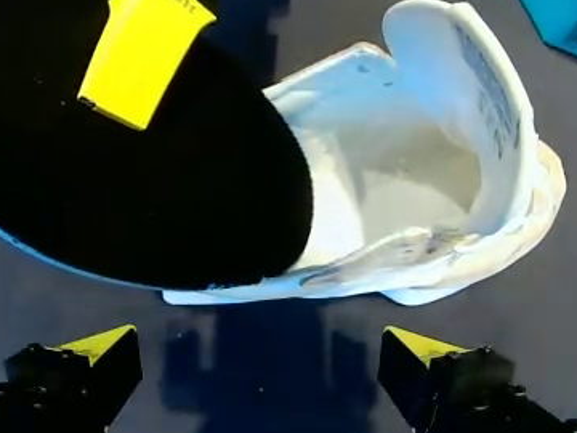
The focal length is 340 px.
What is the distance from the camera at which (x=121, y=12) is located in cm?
6.8

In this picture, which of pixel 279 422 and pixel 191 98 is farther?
pixel 279 422

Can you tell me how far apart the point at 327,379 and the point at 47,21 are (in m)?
0.224

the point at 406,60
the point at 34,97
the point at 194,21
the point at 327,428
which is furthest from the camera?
the point at 327,428

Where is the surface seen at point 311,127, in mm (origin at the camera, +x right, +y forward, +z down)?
(12, 168, -45)

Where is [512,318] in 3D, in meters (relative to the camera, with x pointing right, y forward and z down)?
(0.172, 0.208, 0.077)

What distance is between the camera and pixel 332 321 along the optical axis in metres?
0.206

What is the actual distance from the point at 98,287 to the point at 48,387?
0.517ft

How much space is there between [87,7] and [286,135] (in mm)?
86

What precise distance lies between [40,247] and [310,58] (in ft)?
0.803

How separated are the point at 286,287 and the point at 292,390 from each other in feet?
0.344

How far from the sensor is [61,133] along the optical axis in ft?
0.211

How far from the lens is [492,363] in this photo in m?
0.067

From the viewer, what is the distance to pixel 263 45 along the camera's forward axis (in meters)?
0.253

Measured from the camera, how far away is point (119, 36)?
0.067 meters

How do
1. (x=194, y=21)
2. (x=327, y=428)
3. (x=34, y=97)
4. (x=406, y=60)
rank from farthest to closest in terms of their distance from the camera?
(x=327, y=428) > (x=406, y=60) > (x=194, y=21) > (x=34, y=97)

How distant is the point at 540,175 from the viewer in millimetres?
171

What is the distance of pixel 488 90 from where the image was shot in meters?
0.083

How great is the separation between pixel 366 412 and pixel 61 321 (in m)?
0.223

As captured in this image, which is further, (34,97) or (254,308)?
(254,308)

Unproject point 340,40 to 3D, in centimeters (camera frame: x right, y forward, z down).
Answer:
(4.7, 25.7, -14.8)

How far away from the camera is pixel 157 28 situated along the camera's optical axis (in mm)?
72

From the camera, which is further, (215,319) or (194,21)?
(215,319)
